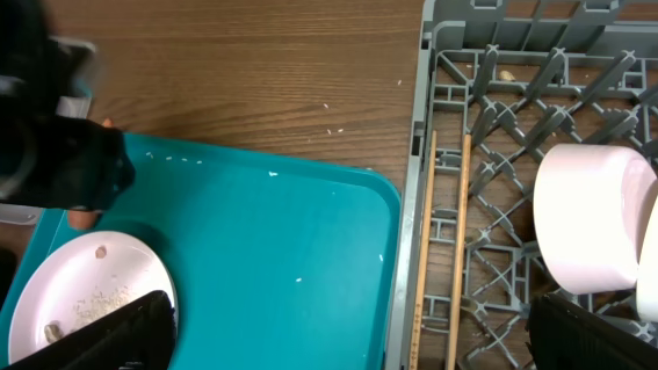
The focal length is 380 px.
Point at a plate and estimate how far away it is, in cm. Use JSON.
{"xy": [103, 269], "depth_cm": 41.3}
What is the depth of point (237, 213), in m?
0.411
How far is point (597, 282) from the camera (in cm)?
25.8
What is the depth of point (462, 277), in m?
0.350
